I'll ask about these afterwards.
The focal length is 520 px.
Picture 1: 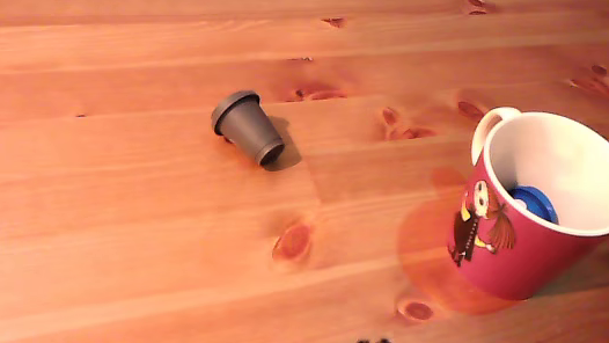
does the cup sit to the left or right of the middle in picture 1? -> right
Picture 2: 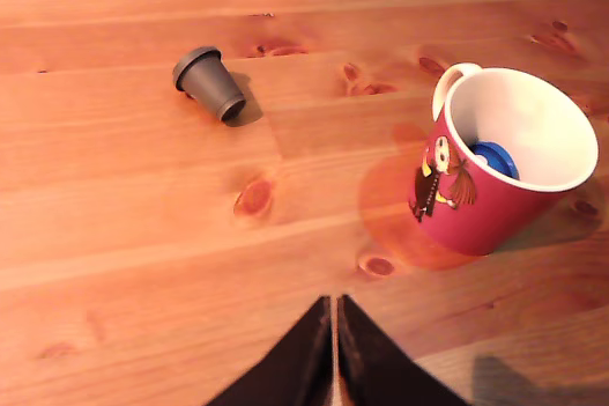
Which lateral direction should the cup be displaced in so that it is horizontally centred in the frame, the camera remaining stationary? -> left
